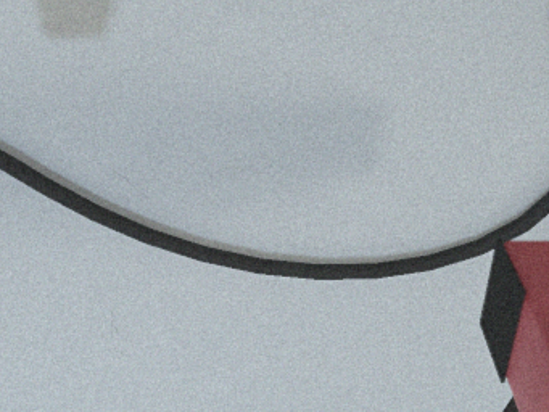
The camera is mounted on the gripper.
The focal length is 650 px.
the point at [311, 226] lateral side vs the fingertips:
right
claw alignment to the point at [419, 311] (inches; count right and up as positive):
(+2.2, -2.8)
fingertips → the point at [276, 171] (inches):
2.6
the point at [311, 226] approach depth from the gripper tips (inches):
2.5
forward gripper travel left to the point at [419, 311] (inches):
2.6
